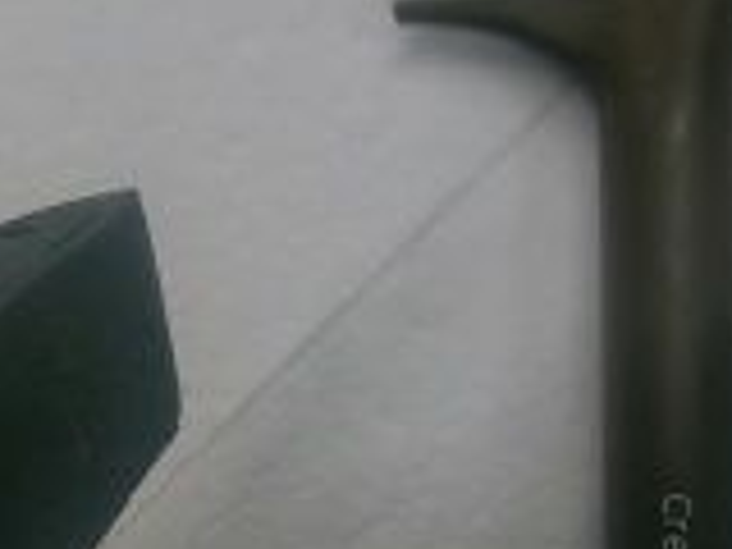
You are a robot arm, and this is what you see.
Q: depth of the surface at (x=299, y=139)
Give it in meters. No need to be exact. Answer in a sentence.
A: The distance between the lens and the surface at (x=299, y=139) is 0.14 m.
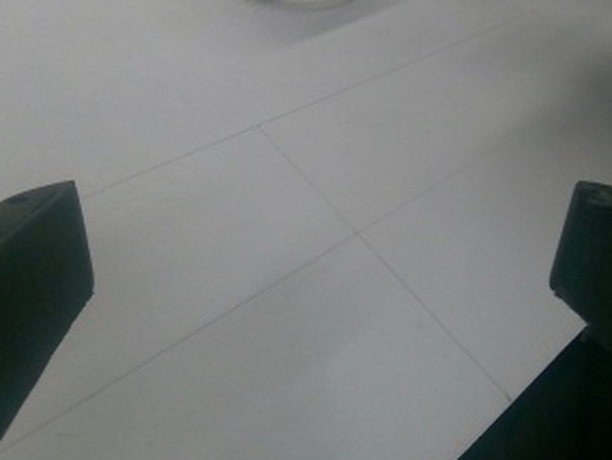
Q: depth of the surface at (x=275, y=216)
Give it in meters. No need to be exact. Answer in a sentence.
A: The distance between the lens and the surface at (x=275, y=216) is 0.24 m.
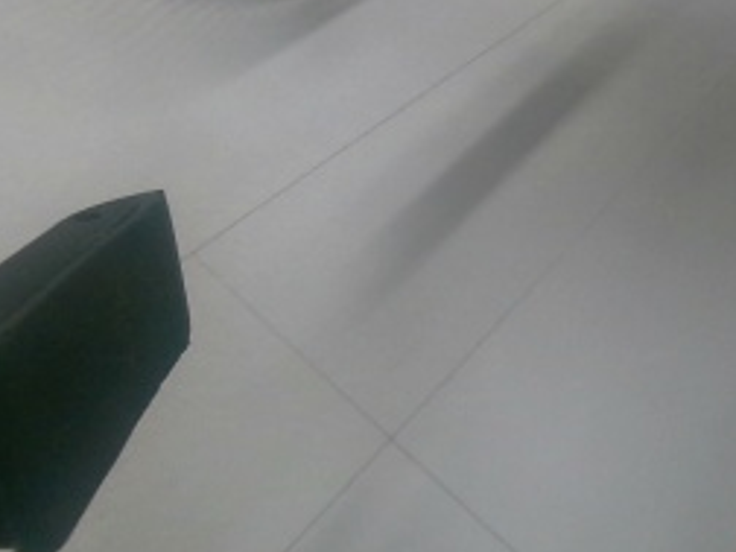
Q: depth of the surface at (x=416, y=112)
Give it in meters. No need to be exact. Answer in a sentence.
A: The distance between the lens and the surface at (x=416, y=112) is 0.27 m.
